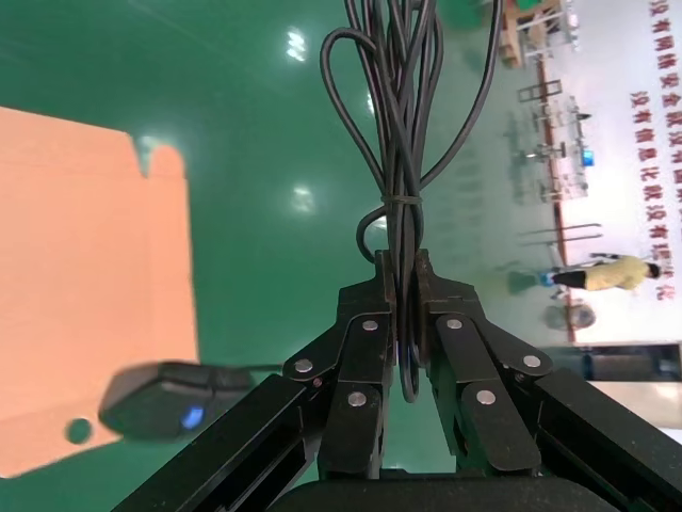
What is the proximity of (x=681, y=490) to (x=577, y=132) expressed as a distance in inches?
215.23

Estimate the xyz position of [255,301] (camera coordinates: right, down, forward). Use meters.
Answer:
(-0.121, 0.065, 0.675)

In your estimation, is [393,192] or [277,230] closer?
[393,192]

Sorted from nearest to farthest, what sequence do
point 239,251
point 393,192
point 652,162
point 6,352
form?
point 393,192
point 6,352
point 239,251
point 652,162

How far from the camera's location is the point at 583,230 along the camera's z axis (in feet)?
15.82

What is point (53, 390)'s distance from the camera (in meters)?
0.45

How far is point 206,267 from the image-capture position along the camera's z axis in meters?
0.61

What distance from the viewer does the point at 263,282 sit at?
0.69m

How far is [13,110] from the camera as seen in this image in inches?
19.27

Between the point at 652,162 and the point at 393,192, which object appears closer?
the point at 393,192

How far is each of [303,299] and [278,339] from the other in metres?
0.09

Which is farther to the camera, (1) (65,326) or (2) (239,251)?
(2) (239,251)

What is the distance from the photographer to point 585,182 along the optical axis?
15.710ft

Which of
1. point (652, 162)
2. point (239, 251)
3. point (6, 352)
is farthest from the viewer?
point (652, 162)

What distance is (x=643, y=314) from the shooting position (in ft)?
14.97

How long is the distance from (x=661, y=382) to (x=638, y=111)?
2.82 meters

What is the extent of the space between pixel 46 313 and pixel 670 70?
5.70 meters

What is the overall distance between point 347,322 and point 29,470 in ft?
1.55

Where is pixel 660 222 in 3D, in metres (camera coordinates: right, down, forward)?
(3.259, -0.344, 4.498)

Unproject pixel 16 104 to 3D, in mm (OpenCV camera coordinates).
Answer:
(-328, -154, 494)

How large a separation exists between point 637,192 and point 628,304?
1166 millimetres

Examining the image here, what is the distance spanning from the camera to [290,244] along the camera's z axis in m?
0.76

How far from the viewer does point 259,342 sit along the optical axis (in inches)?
26.52
